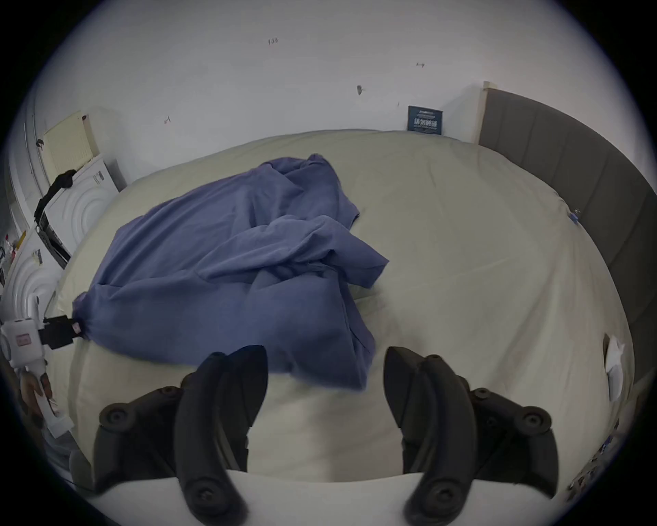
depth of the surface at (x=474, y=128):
638 mm
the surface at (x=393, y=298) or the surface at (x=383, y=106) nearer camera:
the surface at (x=393, y=298)
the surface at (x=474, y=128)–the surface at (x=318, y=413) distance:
1206 mm
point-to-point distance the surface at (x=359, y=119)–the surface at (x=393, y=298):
857 mm
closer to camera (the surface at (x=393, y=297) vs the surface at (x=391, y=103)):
the surface at (x=393, y=297)
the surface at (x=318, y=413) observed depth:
123 mm
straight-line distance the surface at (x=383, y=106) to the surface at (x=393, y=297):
882 mm
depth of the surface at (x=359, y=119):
704 mm
